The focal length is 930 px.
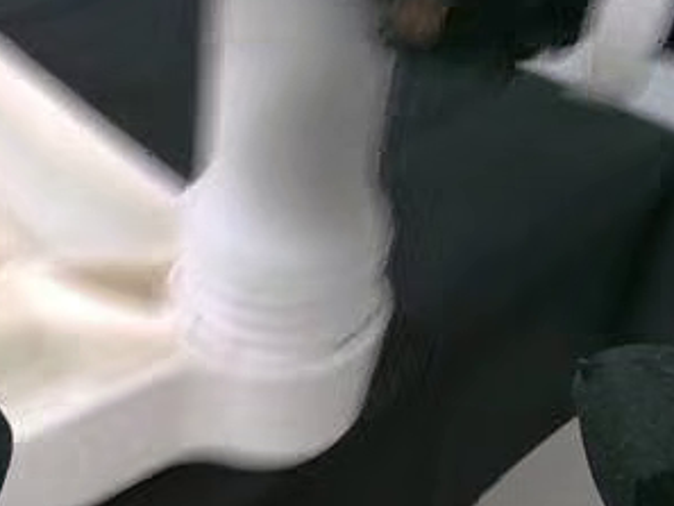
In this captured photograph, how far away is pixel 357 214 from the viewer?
22.2cm

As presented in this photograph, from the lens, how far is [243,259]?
0.218 m

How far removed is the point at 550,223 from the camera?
0.357m

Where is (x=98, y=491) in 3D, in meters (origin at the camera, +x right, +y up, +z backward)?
(-0.059, -0.059, -0.221)

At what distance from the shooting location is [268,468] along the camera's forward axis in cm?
25.0

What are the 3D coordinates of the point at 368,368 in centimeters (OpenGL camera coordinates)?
(0.8, -3.1, -25.1)

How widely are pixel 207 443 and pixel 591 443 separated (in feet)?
0.510

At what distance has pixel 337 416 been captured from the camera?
249mm

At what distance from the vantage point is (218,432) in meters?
0.240

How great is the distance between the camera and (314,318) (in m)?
0.228

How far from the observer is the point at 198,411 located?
9.27 inches

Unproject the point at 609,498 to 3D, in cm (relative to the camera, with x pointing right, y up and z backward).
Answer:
(2.8, -2.5, -9.7)

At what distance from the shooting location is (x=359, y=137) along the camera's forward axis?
0.210 m
